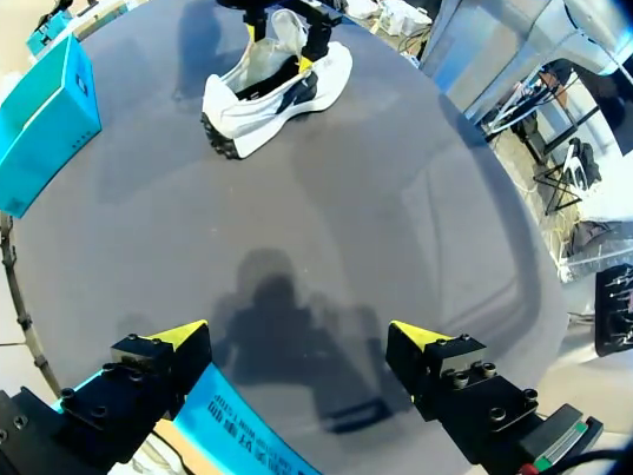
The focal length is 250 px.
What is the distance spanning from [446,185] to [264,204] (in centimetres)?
29.6

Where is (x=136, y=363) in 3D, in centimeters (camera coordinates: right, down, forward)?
(-5.6, 4.0, 5.5)

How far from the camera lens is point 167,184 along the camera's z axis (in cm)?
30.9

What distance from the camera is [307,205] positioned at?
33.1 centimetres

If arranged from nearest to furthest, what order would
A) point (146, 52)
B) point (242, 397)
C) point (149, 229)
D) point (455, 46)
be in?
point (242, 397) < point (149, 229) < point (146, 52) < point (455, 46)

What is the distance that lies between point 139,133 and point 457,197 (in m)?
0.555

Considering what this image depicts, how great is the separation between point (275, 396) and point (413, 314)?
217 millimetres

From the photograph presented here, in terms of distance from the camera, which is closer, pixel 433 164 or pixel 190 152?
pixel 190 152

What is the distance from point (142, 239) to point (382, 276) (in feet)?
1.108

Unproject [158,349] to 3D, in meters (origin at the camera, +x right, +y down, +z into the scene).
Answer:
(-0.050, 0.037, 0.063)

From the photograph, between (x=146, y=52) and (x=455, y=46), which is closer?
(x=146, y=52)

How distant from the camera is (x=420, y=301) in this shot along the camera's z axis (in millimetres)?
327

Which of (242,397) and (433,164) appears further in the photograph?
(433,164)

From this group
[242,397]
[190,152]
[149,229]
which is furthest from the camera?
[190,152]

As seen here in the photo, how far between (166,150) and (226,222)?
0.163m

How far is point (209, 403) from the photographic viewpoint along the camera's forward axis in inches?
7.47

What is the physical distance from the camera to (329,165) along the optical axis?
0.349 metres

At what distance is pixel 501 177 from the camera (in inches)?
16.05

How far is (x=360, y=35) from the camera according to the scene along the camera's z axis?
442 mm

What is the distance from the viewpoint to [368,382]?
0.960 feet

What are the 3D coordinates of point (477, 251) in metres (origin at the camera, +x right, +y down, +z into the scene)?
(0.275, 0.026, 0.359)

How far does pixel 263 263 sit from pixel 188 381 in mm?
233

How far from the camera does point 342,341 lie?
0.301m
